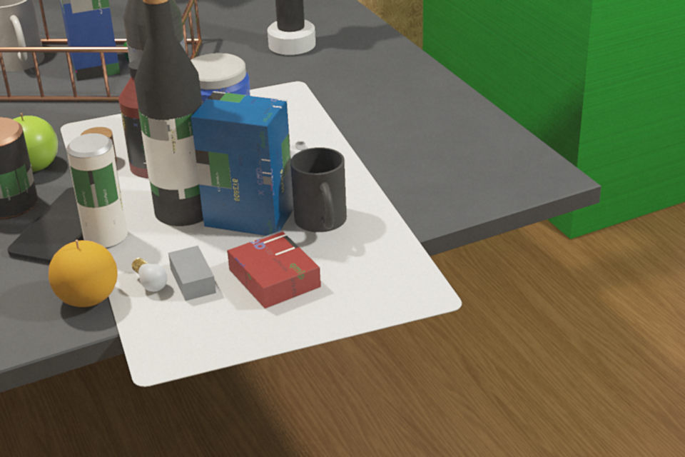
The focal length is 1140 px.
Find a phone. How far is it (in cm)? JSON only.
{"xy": [50, 230], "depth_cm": 140.0}
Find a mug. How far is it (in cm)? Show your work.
Pixel: (319, 190)
Opposite edges: (317, 147), (320, 232)
Size in the image = sqrt((320 - 317)**2 + (232 - 147)**2) = 85 px
Real size ~ 10.5 cm
Depth = focal length * real size / size in the image = 1140 * 10.5 / 85 = 140.8 cm
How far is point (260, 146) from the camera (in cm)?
131.6
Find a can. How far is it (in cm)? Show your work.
Pixel: (97, 189)
Opposite edges: (76, 194), (119, 187)
Size in the image = sqrt((119 - 76)**2 + (194 - 187)**2) = 44 px
Real size ~ 5.1 cm
Depth = focal length * real size / size in the image = 1140 * 5.1 / 44 = 132.1 cm
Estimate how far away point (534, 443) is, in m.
1.92
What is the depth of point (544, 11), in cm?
227.3
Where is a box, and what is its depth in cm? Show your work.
Pixel: (243, 163)
Opposite edges: (238, 94), (247, 233)
Size in the image = sqrt((247 - 238)**2 + (233 - 94)**2) = 139 px
Real size ~ 16.9 cm
Depth = focal length * real size / size in the image = 1140 * 16.9 / 139 = 138.6 cm
